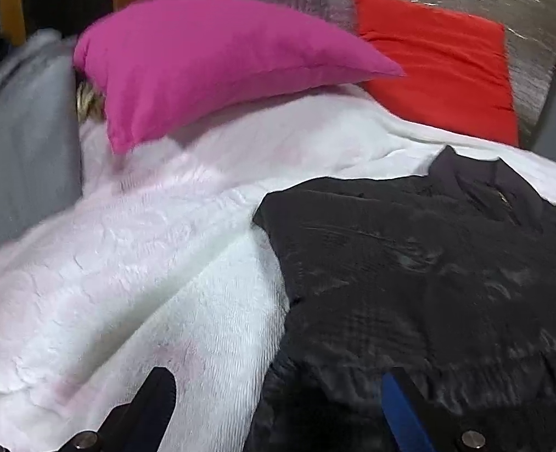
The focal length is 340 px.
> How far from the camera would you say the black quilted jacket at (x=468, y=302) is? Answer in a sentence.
That's 18.6 centimeters.
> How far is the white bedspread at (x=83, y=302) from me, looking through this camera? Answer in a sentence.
It's 23.2 centimeters away.
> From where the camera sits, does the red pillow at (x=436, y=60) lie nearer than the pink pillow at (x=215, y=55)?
No
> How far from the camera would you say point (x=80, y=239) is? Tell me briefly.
Approximately 30.3 centimeters.
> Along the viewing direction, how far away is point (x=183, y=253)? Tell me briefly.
Estimated at 26.7 centimeters.
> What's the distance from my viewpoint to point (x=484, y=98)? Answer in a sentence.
I'd say 62.5 centimeters.
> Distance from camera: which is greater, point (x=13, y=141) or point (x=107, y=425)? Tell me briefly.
Point (x=13, y=141), by depth.
